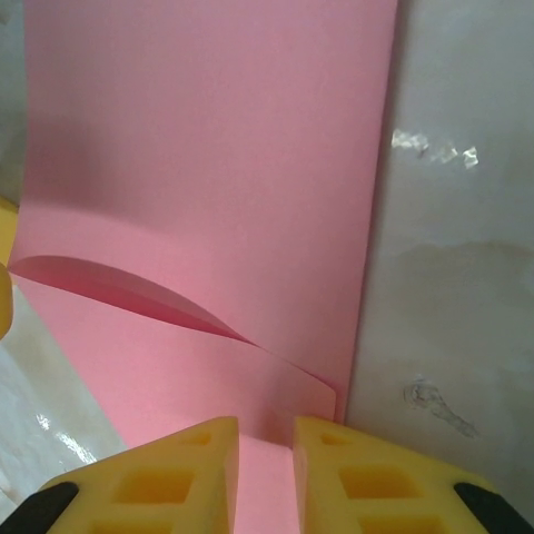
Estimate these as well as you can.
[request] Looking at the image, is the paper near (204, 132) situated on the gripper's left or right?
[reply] left
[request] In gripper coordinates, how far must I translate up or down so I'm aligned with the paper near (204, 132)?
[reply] up: 2.3 inches
